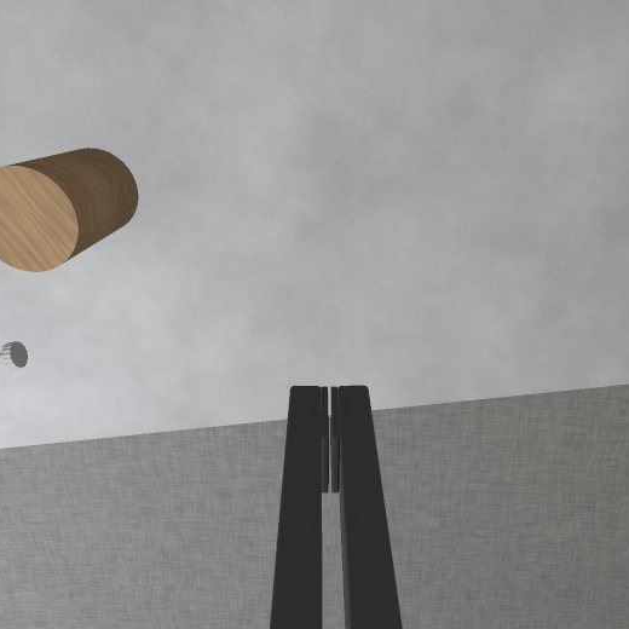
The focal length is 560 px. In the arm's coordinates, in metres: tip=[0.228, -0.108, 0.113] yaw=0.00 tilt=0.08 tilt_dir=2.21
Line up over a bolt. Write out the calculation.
Bolt: at (9, 356)
Where the gripper would land: (336, 290)
Gap right in the picture ≈ -0.168 m
Gap up in the picture ≈ -0.034 m
Picture right, in the arm's axes = (cos(yaw), sin(yaw)) = (cos(0.00), sin(0.00)) = (1.000, 0.000)
Picture up, in the arm's axes = (-sin(yaw), cos(yaw)) = (0.000, 1.000)
Move = gap right * picture right + gap up * picture up = -0.168 * (1.000, 0.000) + (-0.034) * (0.000, 1.000) = (-0.168, -0.034) m
Goal = tip + move = (0.228, -0.108) + (-0.168, -0.034) = (0.060, -0.142) m
Length of the move = sqrt((-0.168)^2 + (-0.034)^2) = 0.171 m
Lined up before moving (within 0.02 m)? 0.171 >= 0.02, so no
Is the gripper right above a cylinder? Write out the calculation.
Cylinder: at (52, 207)
Where the gripper would land: (336, 290)
Gap right in the picture ≈ -0.104 m
Gap up in the picture ≈ 0.053 m
Picture right, in the arm's axes = (cos(yaw), sin(yaw)) = (cos(0.00), sin(0.00)) = (1.000, 0.000)
Picture up, in the arm's axes = (-sin(yaw), cos(yaw)) = (0.000, 1.000)
Move = gap right * picture right + gap up * picture up = -0.104 * (1.000, 0.000) + 0.053 * (0.000, 1.000) = (-0.104, 0.053) m
Goal = tip + move = (0.228, -0.108) + (-0.104, 0.053) = (0.124, -0.055) m
Length of the move = sqrt((-0.104)^2 + 0.053^2) = 0.117 m
Lined up (within 0.02 m)? 0.117 >= 0.02, so no
